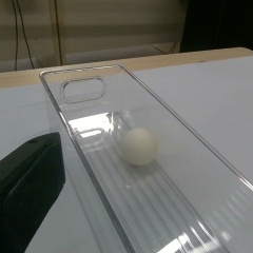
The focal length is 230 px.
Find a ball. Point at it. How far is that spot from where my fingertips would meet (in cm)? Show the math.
Where the fingertips would meet: at (167, 141), depth ≈ 11.4 cm
Ball: at (138, 145), depth ≈ 23.2 cm
Ahead = object depth - fingertip depth = 23.2 - 11.4 = 11.8 cm
Right of the fingertips ≈ -1.9 cm
Down from the fingertips ≈ 1.2 cm
Straight-line distance = √(ahead² + right² + down²) = √(11.8² + (-1.9)² + 1.2²) = 12.0 cm
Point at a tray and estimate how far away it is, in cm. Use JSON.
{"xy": [219, 158], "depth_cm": 18.1}
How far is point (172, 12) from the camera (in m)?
1.749
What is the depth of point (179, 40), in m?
1.947
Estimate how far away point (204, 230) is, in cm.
20.9
